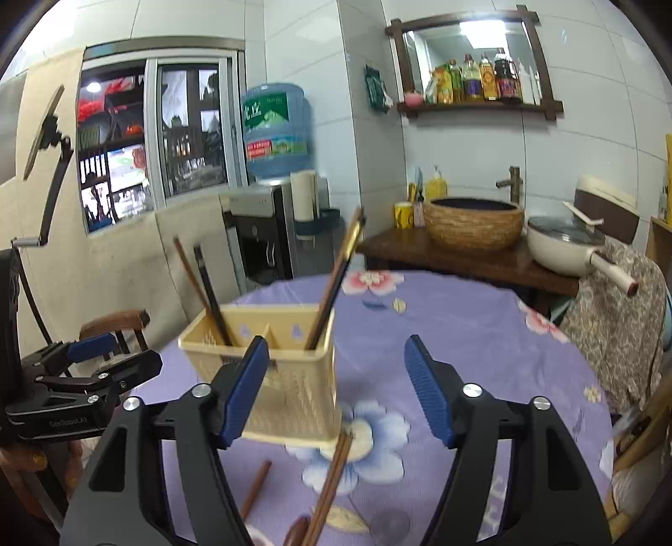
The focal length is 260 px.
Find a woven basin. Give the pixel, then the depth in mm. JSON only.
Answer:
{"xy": [473, 223], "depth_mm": 685}

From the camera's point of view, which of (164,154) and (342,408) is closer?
(342,408)

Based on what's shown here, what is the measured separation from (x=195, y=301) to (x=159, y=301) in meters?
0.17

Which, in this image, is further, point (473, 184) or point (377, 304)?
point (473, 184)

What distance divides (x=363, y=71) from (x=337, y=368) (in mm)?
1079

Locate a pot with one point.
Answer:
(563, 246)

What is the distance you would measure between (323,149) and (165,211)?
693 mm

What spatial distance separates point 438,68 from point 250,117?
2.723 feet

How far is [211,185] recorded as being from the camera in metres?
1.03

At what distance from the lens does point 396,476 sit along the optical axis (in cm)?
20.2

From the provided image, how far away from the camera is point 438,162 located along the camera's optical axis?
1067 mm

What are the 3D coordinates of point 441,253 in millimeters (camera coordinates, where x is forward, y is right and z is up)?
(791, 343, 58)

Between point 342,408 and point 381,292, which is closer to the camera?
point 342,408

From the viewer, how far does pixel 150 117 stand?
0.70 m

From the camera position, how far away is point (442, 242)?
80.7 cm

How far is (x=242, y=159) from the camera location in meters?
1.09

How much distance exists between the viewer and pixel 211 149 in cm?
101.5

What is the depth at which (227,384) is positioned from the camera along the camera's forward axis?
0.08 metres

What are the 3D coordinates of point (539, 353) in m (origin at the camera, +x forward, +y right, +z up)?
(0.309, 0.335, -0.135)
